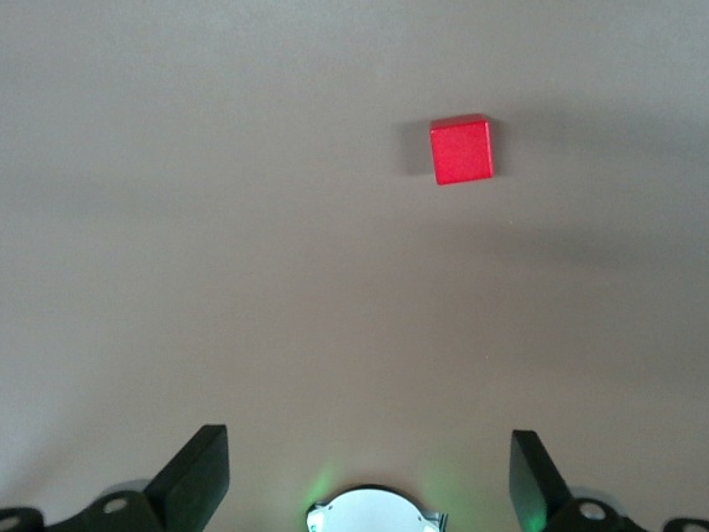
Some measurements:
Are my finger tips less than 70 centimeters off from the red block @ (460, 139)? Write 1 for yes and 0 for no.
1
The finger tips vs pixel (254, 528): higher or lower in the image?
higher
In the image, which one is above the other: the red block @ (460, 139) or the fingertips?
the red block @ (460, 139)
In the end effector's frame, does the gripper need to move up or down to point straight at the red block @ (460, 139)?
up
